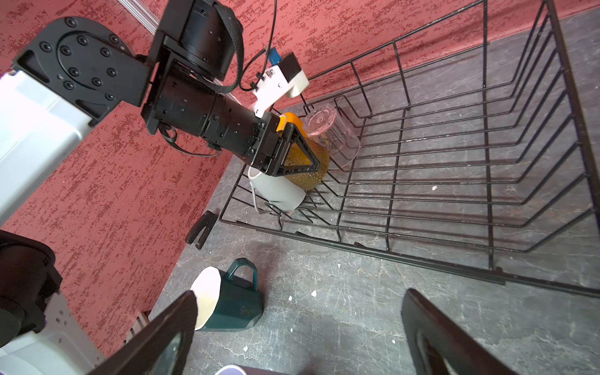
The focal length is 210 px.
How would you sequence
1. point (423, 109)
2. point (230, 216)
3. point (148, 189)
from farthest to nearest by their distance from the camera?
1. point (148, 189)
2. point (230, 216)
3. point (423, 109)

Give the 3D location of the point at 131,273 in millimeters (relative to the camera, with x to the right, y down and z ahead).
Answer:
(-492, 252, 629)

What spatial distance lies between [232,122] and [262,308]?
313 mm

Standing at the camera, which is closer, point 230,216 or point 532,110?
point 532,110

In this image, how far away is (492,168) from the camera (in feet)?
0.919

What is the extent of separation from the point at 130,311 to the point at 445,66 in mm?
994

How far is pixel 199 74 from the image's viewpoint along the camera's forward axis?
0.721ft

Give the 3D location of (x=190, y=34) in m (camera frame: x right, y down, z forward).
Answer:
(-0.103, -0.135, 0.204)

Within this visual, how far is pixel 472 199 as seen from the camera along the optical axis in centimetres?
27.8

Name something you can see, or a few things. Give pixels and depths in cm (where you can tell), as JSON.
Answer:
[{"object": "dimpled amber-olive glass", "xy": [308, 181]}, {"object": "teal mug", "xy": [233, 305], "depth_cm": 32.8}]

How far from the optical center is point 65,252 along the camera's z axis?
0.528 metres

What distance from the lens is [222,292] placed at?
1.037 feet

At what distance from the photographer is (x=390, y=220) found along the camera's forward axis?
0.329 meters

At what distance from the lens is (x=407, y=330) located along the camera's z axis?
98 millimetres

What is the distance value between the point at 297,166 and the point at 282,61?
129 mm

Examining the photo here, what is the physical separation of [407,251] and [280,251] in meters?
0.236

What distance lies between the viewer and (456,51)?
412 millimetres

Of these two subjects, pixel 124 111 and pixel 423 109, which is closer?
pixel 423 109
